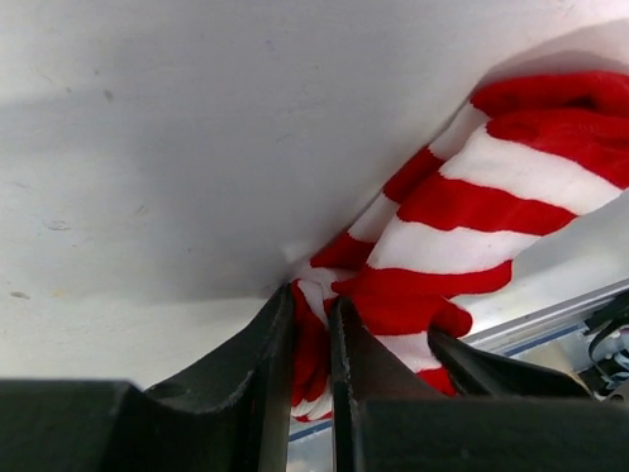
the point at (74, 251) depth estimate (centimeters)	10.0
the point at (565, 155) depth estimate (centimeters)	11.6
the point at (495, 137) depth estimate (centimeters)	10.9
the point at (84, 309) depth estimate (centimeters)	11.9
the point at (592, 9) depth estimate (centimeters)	9.5
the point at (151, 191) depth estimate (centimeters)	9.4
